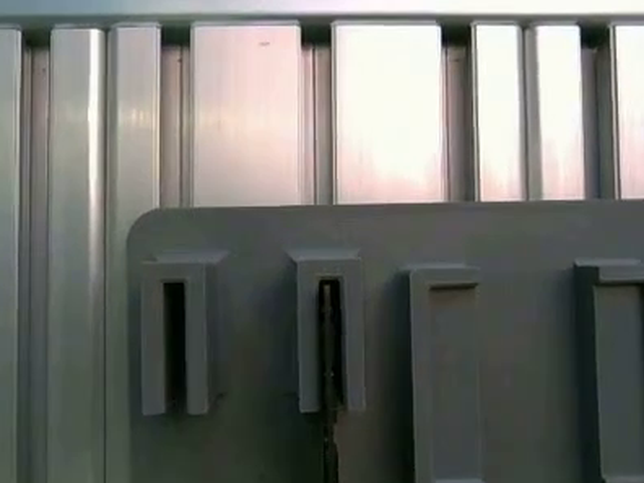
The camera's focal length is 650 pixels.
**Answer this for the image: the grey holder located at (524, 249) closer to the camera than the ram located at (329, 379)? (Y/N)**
N.

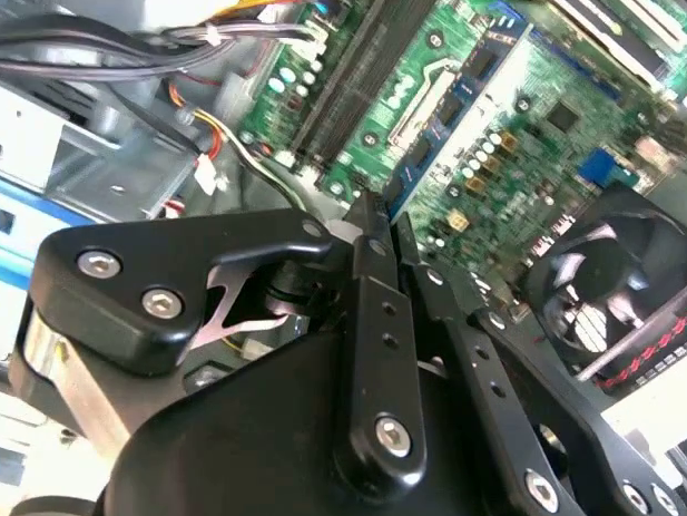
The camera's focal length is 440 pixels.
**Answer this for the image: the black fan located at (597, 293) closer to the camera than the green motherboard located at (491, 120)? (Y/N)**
Y.

